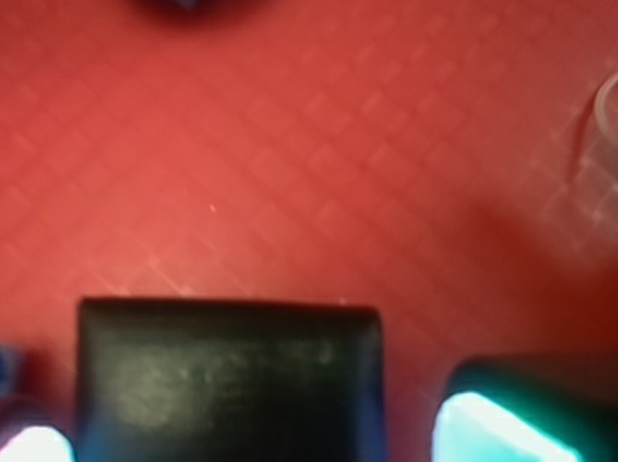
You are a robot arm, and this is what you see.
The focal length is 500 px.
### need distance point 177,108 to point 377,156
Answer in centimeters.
4.3 centimeters

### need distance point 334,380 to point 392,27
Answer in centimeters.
8.0 centimeters

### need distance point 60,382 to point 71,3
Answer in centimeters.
8.3 centimeters

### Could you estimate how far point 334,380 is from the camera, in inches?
2.7 inches

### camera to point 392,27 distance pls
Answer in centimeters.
11.2 centimeters

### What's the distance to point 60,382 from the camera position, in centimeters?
8.4 centimeters

